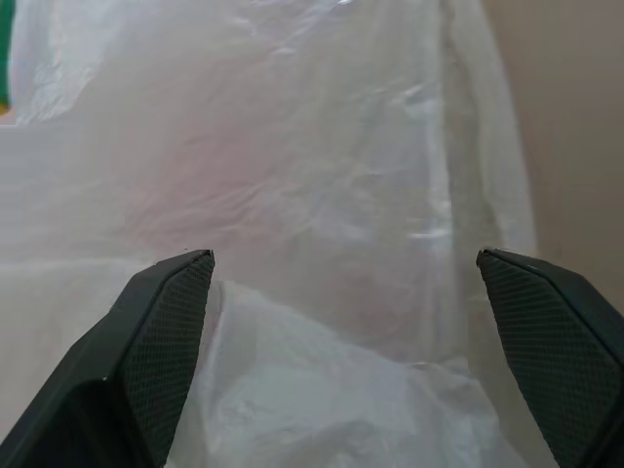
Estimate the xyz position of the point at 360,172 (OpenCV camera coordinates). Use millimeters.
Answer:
(16, -21, 124)

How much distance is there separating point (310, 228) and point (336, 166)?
0.023 metres

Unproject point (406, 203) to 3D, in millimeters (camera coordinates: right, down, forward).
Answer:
(29, -11, 117)

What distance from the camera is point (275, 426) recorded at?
0.090 meters

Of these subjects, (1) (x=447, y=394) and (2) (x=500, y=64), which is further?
(2) (x=500, y=64)

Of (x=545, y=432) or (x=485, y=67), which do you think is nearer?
(x=545, y=432)

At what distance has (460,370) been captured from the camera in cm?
9.9

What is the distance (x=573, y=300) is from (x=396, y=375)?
44mm

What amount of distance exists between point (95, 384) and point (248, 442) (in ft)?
0.150

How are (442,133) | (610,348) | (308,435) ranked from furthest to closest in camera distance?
(442,133) > (308,435) > (610,348)

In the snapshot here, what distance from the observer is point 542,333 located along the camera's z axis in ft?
0.252

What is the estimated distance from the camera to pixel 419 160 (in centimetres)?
12.1

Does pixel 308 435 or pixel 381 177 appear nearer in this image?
pixel 308 435

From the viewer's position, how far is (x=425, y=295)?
105mm

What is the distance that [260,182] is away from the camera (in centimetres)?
12.9

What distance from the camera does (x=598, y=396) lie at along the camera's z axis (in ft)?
0.202

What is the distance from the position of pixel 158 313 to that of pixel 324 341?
0.157ft

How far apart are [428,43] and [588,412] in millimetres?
119

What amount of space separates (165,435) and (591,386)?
74 mm

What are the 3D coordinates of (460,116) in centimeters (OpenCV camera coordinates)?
(4.8, -3.9, 12.2)

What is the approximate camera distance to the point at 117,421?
0.059 m

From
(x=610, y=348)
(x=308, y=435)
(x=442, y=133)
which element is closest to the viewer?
(x=610, y=348)

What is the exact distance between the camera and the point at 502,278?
0.090 meters
